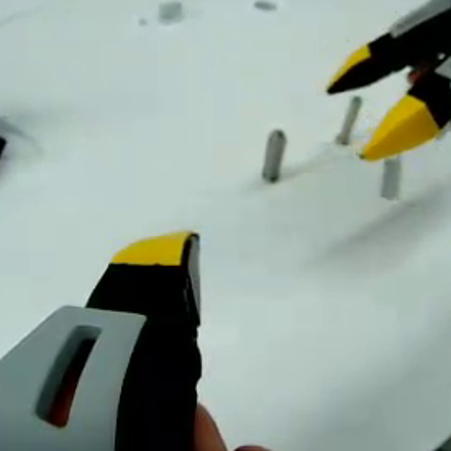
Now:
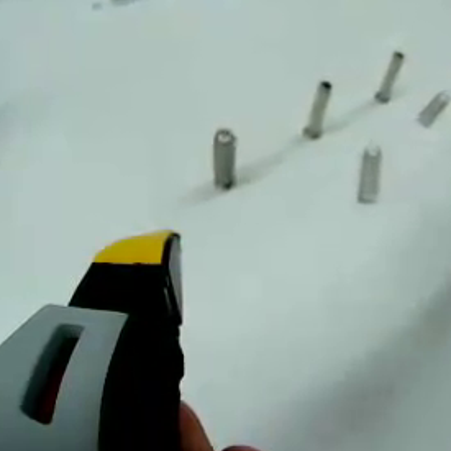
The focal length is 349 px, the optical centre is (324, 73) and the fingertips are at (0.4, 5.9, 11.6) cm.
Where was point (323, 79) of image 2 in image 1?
[355, 94]
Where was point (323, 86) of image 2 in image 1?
[355, 100]
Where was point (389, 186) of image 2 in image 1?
[408, 190]
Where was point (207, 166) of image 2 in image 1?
[259, 160]
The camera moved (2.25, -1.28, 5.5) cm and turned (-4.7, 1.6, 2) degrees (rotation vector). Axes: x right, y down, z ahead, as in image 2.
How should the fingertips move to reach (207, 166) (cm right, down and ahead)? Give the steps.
Match in image 1: (259, 160)
Lens distortion: too large to triangulate
Depth by eye ~ 25.9 cm
Right of the camera ~ -9.2 cm
Down from the camera ~ 7.3 cm
Offset = (right, down, depth) - fingertips = (-9.2, 7.3, 25.9) - (0.4, 5.9, 11.6) = (-9.6, 1.4, 14.3) cm
Between the fingers? no
